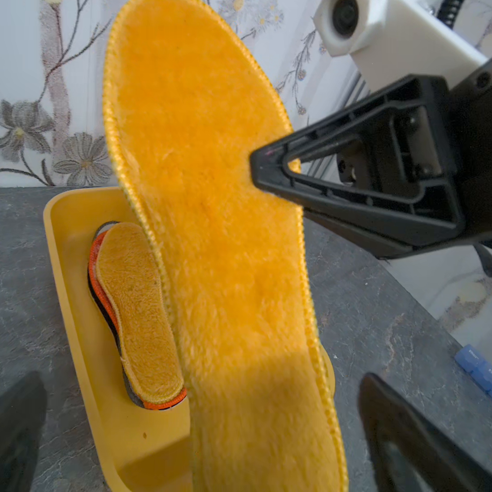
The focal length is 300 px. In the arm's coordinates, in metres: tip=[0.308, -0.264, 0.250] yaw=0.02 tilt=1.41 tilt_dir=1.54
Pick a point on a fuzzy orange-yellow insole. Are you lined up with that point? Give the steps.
Fuzzy orange-yellow insole: at (193, 104)
Going straight down, the gripper lands at: (194, 406)
Gap right in the picture ≈ -0.023 m
Gap up in the picture ≈ 0.087 m
Picture right, in the arm's axes = (cos(yaw), sin(yaw)) = (cos(0.02), sin(0.02)) = (1.000, 0.020)
Picture up, in the arm's axes = (-sin(yaw), cos(yaw)) = (-0.020, 1.000)
Move = gap right × picture right + gap up × picture up = -0.023 × (1.000, 0.020) + 0.087 × (-0.020, 1.000) = (-0.025, 0.087) m
Target = tip + move = (0.308, -0.264) + (-0.025, 0.087) = (0.283, -0.177) m
Distance to move = √((-0.025)² + 0.087²) = 0.091 m
Lined up (within 0.02 m)? 0.091 ≥ 0.02, so no
